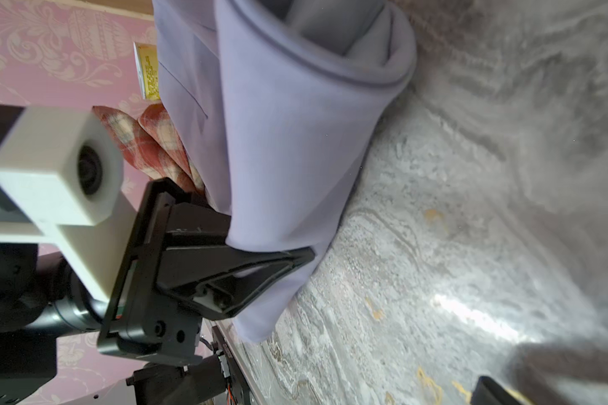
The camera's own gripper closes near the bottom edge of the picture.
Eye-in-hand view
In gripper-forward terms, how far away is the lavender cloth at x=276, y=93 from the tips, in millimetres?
25 millimetres
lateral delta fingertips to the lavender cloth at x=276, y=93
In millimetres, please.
Left by 15 millimetres
